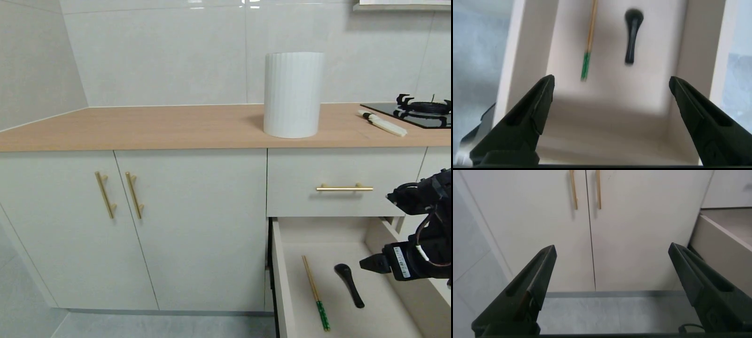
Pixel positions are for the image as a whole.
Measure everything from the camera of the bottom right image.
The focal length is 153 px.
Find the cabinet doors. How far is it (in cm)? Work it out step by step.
Location: (639, 226)
Edges: (591, 230), (692, 230)
Apparent size = 692 - 591 = 101 px
Actual size ≈ 41.5 cm
Distance = focal length × actual size / apparent size = 153 × 41.5 / 101 = 62.9 cm
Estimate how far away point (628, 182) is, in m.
0.506
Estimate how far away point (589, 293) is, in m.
0.925
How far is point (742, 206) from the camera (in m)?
0.565
